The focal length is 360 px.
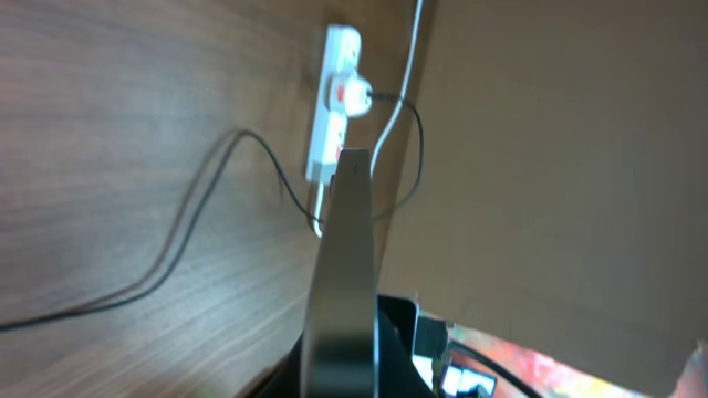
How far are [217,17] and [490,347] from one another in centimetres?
243.9

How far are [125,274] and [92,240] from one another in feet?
0.147

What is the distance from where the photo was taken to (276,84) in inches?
15.26

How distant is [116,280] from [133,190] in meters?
0.074

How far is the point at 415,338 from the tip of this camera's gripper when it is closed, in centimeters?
12.2

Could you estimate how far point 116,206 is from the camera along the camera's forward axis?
0.268m

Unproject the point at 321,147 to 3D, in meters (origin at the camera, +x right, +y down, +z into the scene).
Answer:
(-0.044, -0.069, 0.474)

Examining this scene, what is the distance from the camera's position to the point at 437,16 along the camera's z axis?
30.12 inches

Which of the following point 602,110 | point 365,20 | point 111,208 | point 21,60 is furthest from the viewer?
point 602,110

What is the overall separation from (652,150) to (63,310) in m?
0.855

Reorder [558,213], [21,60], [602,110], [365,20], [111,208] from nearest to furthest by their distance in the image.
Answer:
[21,60], [111,208], [365,20], [602,110], [558,213]

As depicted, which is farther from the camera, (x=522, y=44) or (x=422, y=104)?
(x=422, y=104)

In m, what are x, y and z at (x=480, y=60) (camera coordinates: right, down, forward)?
(0.263, -0.293, 0.746)

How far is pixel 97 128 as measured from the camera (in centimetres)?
24.1

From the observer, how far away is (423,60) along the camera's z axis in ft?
2.576

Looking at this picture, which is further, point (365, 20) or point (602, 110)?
point (602, 110)

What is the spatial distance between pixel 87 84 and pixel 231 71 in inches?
4.89

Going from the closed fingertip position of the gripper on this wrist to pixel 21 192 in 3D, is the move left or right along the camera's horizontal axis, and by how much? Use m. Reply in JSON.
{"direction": "left", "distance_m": 0.200}

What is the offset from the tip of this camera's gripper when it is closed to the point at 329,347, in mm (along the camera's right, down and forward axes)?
(-3, -9, -36)

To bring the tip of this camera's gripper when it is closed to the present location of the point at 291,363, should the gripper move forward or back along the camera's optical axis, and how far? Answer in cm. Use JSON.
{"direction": "back", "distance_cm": 3.0}

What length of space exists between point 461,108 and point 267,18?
1.768ft

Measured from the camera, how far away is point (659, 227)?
2.126ft

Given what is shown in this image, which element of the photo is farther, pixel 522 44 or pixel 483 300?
pixel 483 300

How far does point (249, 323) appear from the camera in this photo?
18.47 inches

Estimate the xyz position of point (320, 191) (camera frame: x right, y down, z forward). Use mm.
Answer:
(-50, -12, 523)

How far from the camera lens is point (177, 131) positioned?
296mm

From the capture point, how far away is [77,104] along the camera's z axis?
227 mm
